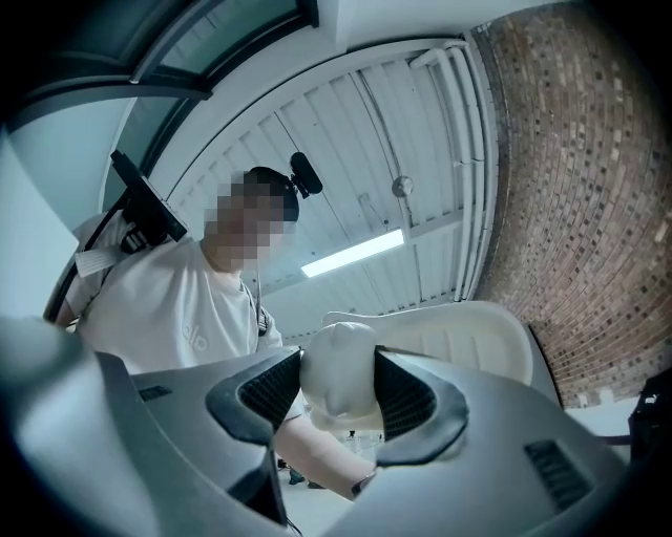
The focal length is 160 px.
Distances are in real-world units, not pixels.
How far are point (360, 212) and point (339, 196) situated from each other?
11.64 inches

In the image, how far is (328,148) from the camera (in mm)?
1254

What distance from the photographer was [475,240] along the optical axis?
1.515m

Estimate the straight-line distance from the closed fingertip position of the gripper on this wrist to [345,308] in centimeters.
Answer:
287.6

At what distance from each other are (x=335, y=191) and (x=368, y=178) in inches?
13.96

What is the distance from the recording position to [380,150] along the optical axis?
126.8 cm

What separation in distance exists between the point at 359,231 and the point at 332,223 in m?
0.340

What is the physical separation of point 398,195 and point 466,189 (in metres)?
0.701

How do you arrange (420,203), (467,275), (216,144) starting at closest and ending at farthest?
(216,144) → (420,203) → (467,275)

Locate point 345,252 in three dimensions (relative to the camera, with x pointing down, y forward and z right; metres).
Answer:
(-0.167, 1.570, 0.076)

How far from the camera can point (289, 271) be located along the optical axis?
7.464ft

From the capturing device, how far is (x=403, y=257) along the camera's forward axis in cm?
213.2

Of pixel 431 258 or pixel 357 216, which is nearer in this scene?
pixel 357 216

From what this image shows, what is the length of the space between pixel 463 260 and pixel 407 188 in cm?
129.5

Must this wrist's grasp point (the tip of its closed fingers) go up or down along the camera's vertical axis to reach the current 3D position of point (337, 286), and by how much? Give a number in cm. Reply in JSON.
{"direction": "down", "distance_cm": 22.8}

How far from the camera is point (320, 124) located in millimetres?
1104

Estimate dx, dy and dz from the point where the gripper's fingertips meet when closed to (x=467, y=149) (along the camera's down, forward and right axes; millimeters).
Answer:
(-1042, 795, 1075)

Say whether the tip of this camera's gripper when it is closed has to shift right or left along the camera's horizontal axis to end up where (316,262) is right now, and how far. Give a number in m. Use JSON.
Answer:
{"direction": "left", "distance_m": 0.220}

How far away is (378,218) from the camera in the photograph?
1764 millimetres

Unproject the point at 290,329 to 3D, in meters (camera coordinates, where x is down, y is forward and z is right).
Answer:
(1.365, 3.344, -1.074)

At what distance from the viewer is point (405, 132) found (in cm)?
113.8

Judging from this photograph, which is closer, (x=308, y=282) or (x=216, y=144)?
(x=216, y=144)

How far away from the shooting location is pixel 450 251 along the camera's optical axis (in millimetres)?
2068

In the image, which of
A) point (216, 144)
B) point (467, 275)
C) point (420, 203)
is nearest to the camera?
point (216, 144)

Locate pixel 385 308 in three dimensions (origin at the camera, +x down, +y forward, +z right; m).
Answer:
(0.777, 2.965, 0.922)

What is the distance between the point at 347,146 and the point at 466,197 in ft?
4.047

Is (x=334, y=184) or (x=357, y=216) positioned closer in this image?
(x=334, y=184)
